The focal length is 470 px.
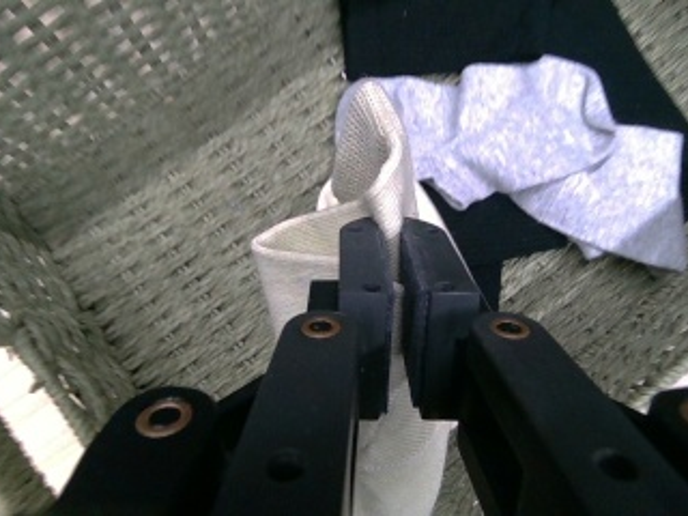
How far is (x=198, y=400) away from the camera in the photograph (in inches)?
2.59

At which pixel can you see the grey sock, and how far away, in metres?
(555, 151), 0.224 metres

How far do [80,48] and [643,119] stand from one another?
27.7 centimetres

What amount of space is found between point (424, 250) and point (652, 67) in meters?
0.246

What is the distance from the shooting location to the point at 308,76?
25.6cm

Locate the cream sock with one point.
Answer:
(364, 162)

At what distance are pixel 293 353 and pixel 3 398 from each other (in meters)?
0.253

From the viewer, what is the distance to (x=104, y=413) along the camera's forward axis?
0.652 feet

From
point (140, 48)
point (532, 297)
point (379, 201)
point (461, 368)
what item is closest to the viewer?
point (461, 368)

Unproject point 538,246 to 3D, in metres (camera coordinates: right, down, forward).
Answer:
(0.101, -0.006, 0.240)

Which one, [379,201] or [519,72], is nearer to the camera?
[379,201]

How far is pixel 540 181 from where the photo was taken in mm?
221

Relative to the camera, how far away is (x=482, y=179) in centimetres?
23.3

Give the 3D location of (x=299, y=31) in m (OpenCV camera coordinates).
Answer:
(-0.024, -0.125, 0.258)

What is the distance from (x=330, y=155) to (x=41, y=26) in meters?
0.135

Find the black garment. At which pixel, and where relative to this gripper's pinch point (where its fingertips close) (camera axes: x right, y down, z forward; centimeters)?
(459,33), offset (5.0, -12.5, 14.0)

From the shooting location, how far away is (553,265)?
0.812ft

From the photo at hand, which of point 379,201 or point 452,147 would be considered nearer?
point 379,201

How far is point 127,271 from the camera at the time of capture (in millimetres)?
247

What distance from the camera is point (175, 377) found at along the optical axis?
0.797 ft
